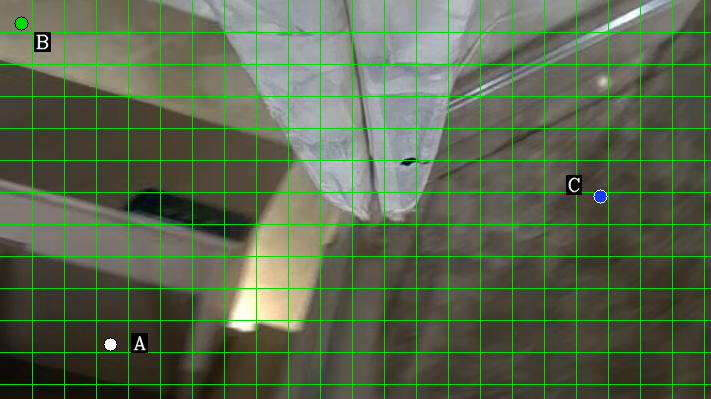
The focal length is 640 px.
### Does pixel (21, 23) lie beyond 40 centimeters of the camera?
yes

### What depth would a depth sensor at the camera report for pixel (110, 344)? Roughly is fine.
84 centimeters

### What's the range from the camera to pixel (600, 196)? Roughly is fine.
93 centimeters

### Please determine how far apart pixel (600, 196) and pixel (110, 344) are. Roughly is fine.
71 centimeters

